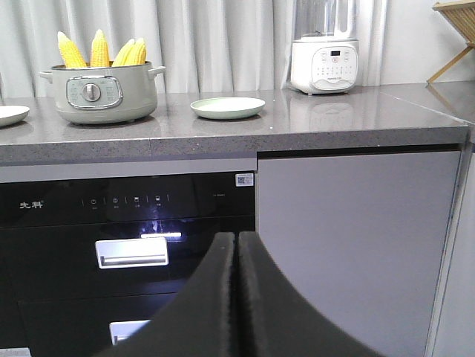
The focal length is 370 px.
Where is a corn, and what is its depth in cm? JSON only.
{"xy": [70, 52], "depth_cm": 92.0}
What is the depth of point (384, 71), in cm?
137.4
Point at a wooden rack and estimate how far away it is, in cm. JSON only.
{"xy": [459, 13], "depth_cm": 116.6}
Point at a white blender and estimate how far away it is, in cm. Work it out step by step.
Pixel: (323, 67)
Edge pixels: (292, 47), (357, 47)
Size in pixels = 357 - 292 = 65 px
Actual size ~ 20.3 cm
Distance from the camera = focal length * actual size / size in pixels = 370 * 20.3 / 65 = 115.6 cm
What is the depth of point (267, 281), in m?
0.086
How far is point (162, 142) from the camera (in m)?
0.772
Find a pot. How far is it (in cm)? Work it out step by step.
Pixel: (96, 94)
Edge pixels: (102, 68), (104, 123)
Size in pixels = sqrt((104 - 102)**2 + (123 - 68)**2) = 55 px
Actual size ~ 12.4 cm
Distance from the camera = focal length * actual size / size in pixels = 370 * 12.4 / 55 = 83.4 cm
